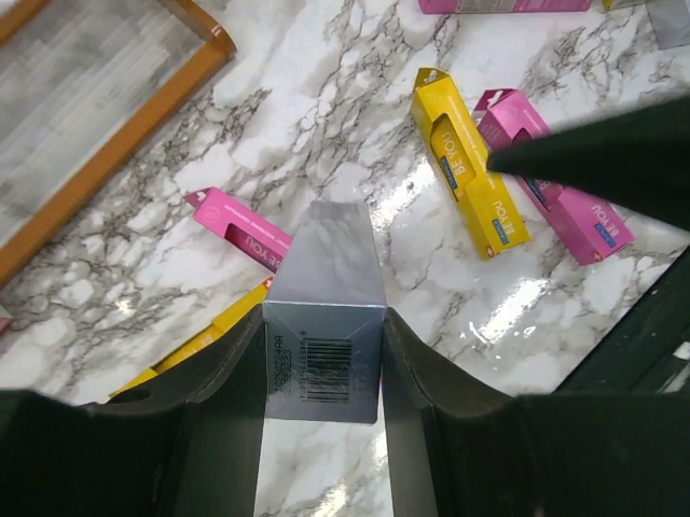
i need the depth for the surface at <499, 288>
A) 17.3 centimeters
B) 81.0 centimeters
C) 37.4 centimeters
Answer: C
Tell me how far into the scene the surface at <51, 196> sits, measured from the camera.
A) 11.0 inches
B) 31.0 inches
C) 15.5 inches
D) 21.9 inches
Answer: C
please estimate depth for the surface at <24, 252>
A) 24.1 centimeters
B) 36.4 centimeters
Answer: B
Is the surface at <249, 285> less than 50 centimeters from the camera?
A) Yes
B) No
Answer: A
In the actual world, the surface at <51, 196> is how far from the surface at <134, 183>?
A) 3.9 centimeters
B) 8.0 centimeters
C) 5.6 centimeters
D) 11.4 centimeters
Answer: B
